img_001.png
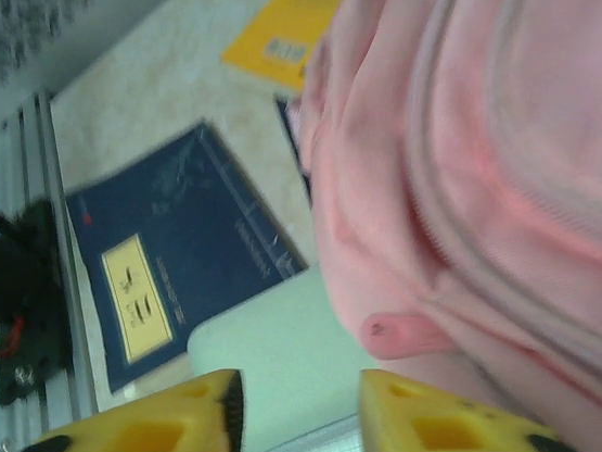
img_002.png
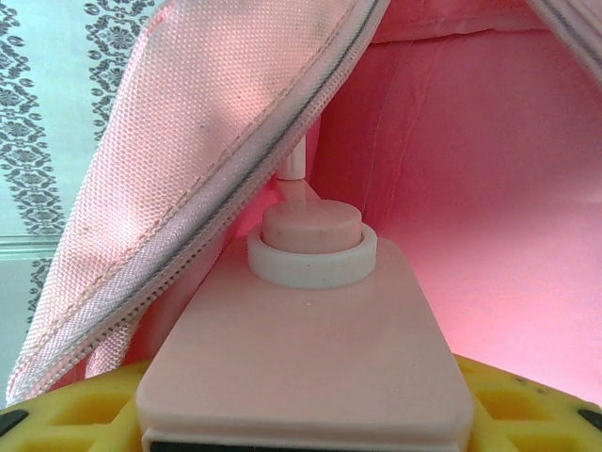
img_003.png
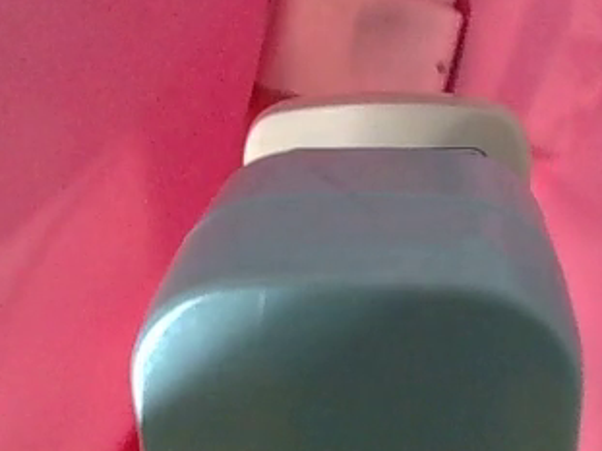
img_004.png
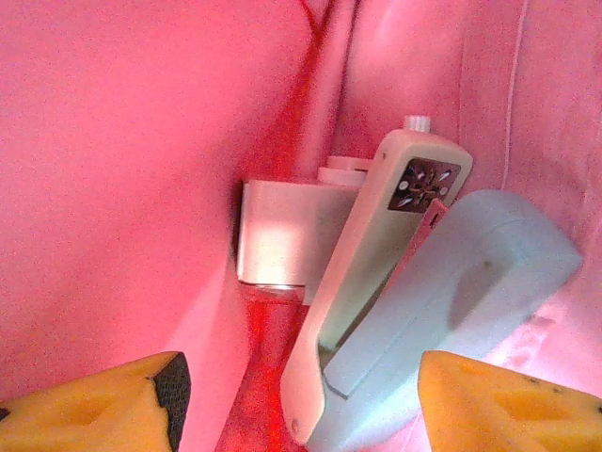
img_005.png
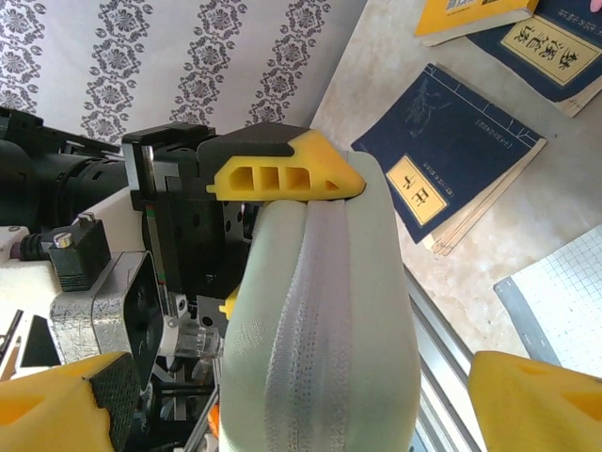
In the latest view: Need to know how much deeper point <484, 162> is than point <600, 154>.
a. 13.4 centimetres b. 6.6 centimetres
b.
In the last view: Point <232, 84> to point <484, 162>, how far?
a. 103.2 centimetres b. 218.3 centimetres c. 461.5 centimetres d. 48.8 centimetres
d.
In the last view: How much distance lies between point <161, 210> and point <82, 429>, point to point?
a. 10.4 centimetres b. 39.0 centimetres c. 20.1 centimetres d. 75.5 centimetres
a.
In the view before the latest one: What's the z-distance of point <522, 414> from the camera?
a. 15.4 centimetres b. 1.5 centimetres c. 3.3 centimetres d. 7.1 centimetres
d.
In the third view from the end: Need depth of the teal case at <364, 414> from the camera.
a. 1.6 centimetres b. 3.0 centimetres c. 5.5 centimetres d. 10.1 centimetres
c.
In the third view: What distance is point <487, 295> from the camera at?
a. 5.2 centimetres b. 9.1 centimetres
a.
